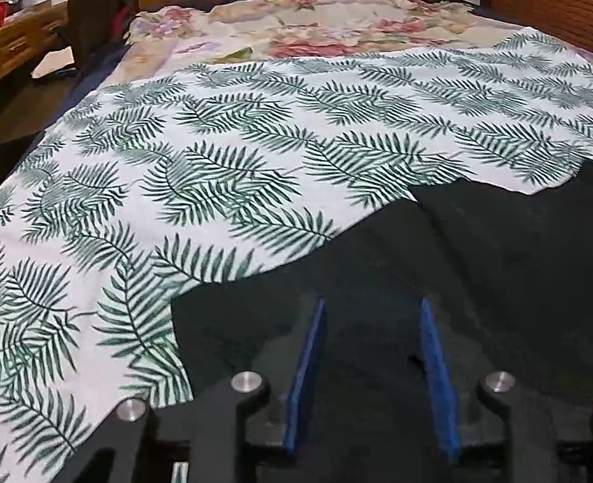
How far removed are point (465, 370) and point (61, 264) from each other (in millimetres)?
412

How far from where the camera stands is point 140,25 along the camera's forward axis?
1248 mm

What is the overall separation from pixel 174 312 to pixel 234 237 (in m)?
0.103

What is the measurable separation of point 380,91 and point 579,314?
1.730 ft

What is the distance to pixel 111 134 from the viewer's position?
0.600 meters

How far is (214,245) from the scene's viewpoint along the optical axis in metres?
0.366

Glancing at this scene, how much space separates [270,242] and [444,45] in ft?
2.789

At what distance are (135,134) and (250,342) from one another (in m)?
0.455

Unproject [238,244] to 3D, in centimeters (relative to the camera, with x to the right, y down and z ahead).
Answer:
(-5.5, 0.3, 37.0)

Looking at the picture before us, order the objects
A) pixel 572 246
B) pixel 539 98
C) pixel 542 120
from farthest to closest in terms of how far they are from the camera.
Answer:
pixel 539 98 > pixel 542 120 > pixel 572 246

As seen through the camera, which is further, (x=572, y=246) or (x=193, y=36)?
(x=193, y=36)

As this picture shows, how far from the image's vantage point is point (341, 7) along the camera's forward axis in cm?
127.2

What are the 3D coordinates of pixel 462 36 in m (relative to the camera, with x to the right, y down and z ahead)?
(0.474, -0.609, 0.970)

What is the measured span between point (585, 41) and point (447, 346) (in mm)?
1364

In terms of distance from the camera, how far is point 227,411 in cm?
7.3

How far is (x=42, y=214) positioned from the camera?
0.440m

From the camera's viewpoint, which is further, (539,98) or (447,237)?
(539,98)

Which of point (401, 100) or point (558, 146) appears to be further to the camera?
point (401, 100)

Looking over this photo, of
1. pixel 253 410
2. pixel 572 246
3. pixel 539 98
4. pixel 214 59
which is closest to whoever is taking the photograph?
pixel 253 410

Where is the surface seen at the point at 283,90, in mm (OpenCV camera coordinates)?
(-30, -270, 672)

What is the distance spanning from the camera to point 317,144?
0.512m

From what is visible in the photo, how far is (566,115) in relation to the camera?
0.526 meters

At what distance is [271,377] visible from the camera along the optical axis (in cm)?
8.6
